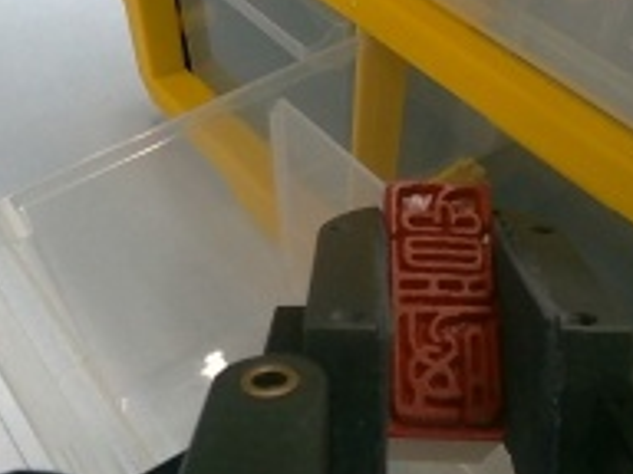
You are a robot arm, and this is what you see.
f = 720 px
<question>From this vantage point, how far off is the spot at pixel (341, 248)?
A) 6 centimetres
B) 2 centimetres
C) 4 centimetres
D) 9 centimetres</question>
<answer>D) 9 centimetres</answer>
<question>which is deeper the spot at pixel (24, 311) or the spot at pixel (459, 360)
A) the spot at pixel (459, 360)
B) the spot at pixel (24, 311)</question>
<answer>B) the spot at pixel (24, 311)</answer>
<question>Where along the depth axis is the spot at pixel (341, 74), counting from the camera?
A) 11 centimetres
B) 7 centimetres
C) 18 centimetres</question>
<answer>C) 18 centimetres</answer>
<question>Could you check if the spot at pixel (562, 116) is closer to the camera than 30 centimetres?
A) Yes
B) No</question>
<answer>A) Yes</answer>
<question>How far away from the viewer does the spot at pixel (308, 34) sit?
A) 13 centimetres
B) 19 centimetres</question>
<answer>B) 19 centimetres</answer>
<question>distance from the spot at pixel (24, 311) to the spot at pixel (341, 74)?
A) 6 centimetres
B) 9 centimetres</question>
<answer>B) 9 centimetres</answer>
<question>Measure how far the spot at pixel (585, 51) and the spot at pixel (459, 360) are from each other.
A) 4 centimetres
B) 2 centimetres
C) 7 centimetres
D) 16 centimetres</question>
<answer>C) 7 centimetres</answer>
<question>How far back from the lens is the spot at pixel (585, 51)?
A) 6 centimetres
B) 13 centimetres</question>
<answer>B) 13 centimetres</answer>
